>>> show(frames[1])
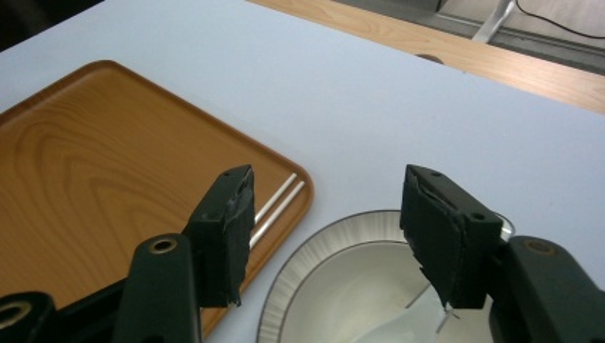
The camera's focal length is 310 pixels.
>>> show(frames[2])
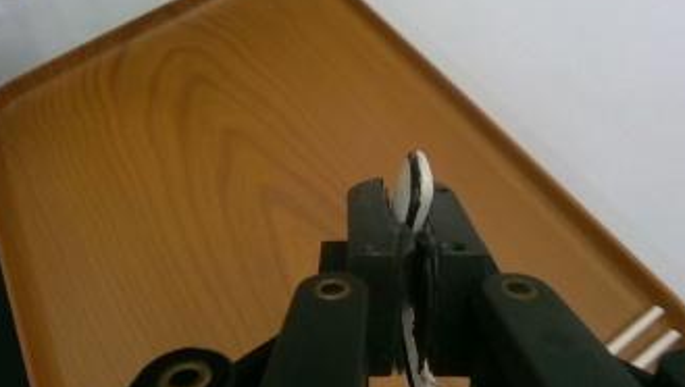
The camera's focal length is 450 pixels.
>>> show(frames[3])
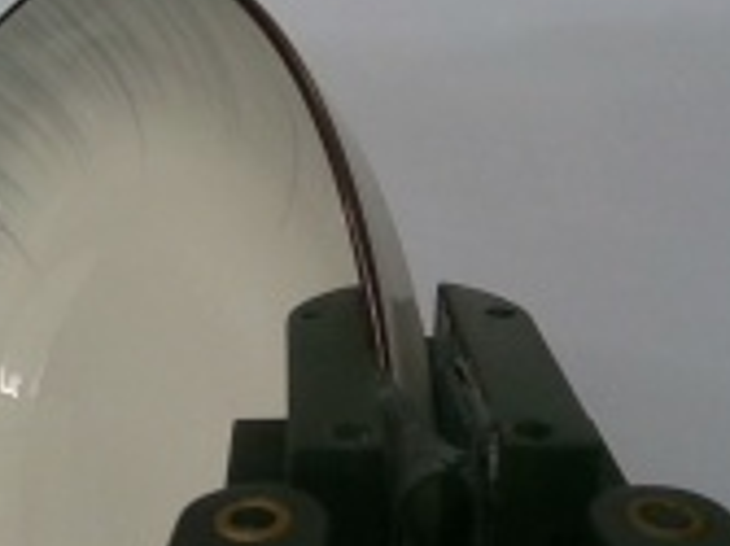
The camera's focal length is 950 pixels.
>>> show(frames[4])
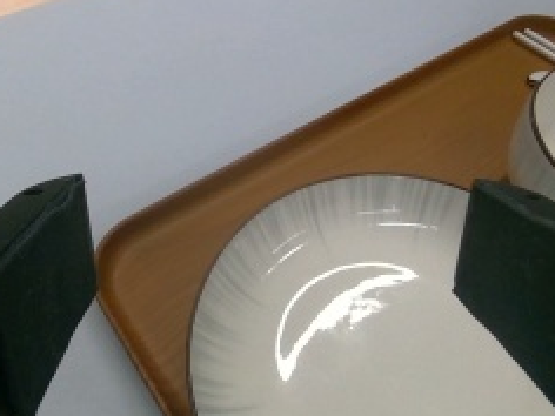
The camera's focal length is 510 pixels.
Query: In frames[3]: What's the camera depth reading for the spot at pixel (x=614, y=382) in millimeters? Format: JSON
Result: {"value_mm": 188}
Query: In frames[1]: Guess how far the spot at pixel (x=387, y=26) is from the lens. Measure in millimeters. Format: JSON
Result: {"value_mm": 464}
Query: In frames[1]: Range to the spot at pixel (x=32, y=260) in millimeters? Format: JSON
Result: {"value_mm": 263}
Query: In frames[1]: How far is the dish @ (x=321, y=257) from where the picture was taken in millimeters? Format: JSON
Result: {"value_mm": 228}
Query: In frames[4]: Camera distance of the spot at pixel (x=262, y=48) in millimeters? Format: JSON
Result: {"value_mm": 367}
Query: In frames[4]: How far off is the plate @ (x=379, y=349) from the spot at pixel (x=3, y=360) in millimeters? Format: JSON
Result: {"value_mm": 186}
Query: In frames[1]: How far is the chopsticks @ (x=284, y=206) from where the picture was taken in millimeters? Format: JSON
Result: {"value_mm": 271}
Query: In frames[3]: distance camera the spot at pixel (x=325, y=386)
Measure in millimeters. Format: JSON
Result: {"value_mm": 86}
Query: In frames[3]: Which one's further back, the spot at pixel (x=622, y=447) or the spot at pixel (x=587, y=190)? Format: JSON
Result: {"value": "spot at pixel (x=587, y=190)"}
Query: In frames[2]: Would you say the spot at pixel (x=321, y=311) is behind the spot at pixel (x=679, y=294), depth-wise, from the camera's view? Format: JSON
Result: {"value": false}
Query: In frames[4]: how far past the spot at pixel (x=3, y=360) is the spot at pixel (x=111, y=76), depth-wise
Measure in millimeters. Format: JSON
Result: {"value_mm": 268}
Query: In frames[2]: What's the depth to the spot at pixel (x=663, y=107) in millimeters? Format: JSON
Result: {"value_mm": 257}
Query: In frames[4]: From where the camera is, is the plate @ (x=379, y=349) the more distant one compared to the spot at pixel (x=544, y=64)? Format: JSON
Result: {"value": false}
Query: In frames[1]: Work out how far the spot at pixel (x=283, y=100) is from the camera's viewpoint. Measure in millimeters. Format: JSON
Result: {"value_mm": 359}
